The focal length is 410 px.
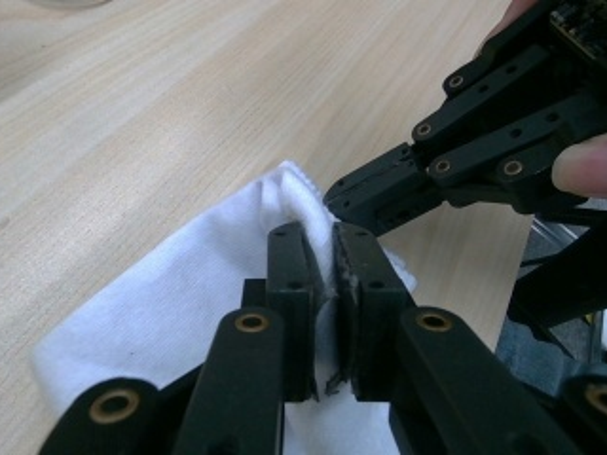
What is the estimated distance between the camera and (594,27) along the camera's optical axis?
121 mm

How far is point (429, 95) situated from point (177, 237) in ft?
0.600

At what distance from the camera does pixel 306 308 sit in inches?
3.09

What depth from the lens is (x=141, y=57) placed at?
181 millimetres

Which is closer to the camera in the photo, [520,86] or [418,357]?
[418,357]

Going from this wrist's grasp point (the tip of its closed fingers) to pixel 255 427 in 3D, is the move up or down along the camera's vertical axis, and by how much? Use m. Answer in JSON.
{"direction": "down", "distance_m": 0.017}

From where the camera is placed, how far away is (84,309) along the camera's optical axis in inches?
4.93

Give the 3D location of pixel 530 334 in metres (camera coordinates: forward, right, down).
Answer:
(0.300, 0.161, 0.077)

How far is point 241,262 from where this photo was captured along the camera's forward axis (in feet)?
0.493

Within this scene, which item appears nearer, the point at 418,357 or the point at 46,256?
the point at 418,357

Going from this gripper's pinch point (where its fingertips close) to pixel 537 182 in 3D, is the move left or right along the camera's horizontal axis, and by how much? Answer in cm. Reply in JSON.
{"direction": "right", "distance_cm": 6.4}

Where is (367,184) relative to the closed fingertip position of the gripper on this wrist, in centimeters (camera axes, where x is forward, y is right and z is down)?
(4.1, 1.9, -2.3)

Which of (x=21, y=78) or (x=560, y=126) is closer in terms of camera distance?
(x=560, y=126)

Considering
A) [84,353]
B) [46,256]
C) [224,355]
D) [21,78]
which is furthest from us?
[21,78]

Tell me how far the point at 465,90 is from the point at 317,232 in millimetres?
88

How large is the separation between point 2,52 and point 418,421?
191 millimetres

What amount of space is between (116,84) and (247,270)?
99mm

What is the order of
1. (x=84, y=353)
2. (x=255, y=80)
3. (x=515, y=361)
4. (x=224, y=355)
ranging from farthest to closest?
(x=515, y=361)
(x=255, y=80)
(x=84, y=353)
(x=224, y=355)

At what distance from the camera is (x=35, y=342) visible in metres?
0.124

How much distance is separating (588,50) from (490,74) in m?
0.031

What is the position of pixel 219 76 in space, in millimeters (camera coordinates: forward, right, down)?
(195, -40, -72)

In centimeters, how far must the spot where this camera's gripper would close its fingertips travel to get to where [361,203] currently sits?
4.4

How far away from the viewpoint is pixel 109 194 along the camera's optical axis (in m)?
0.151

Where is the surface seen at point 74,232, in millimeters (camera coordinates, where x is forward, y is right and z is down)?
(141, -81, 2)

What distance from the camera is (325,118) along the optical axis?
0.696ft

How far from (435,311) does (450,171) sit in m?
0.076

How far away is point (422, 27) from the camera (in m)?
0.283
